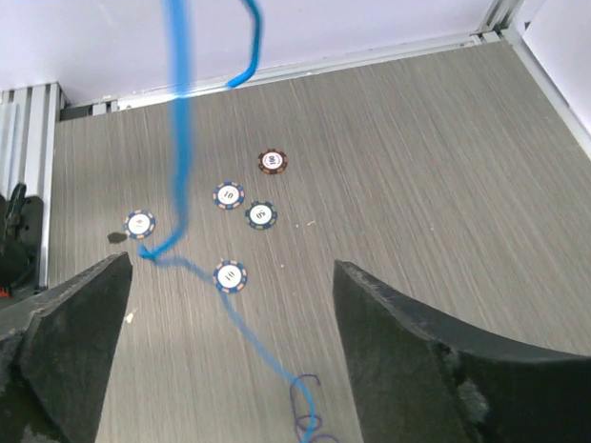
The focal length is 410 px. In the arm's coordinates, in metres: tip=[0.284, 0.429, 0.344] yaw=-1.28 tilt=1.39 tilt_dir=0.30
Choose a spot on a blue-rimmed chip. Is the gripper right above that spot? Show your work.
Blue-rimmed chip: pixel (231, 271)
Spot straight below the gripper: (251, 387)
Offset right in the picture ~ -0.023 m
Offset up in the picture ~ 0.128 m
Picture right, in the arm's axes = (cos(yaw), sin(yaw)) = (cos(-1.28), sin(-1.28)) = (0.287, -0.958)
Picture up, in the arm's axes = (-sin(yaw), cos(yaw)) = (0.958, 0.287)
Move = offset right * picture right + offset up * picture up = -0.023 * (0.287, -0.958) + 0.128 * (0.958, 0.287) = (0.116, 0.059) m
Target = tip + move = (0.284, 0.429) + (0.116, 0.059) = (0.400, 0.488) m
Distance to move = sqrt(0.116**2 + 0.059**2) = 0.130 m
Lined up (within 0.02 m)? 0.130 >= 0.02, so no
